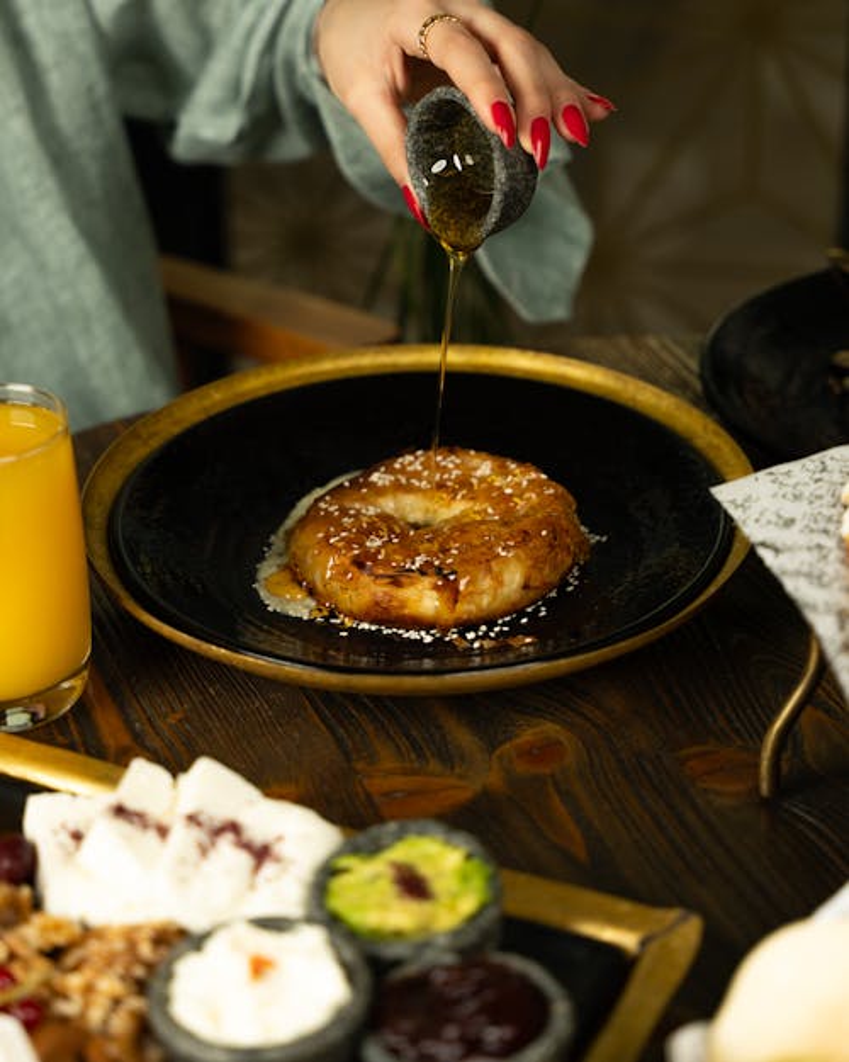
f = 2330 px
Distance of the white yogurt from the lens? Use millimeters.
Somewhere near 735 millimeters.
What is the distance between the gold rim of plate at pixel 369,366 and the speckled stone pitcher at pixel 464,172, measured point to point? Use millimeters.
Somewhere around 165 millimeters.
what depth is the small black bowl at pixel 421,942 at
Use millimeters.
The camera is 749 millimeters from the small black bowl at pixel 421,942.
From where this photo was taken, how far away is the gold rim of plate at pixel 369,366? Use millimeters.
1216 millimeters from the camera.
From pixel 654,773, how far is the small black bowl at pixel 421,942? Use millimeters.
roughly 207 millimeters
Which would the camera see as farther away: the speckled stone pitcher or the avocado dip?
The speckled stone pitcher, by depth.
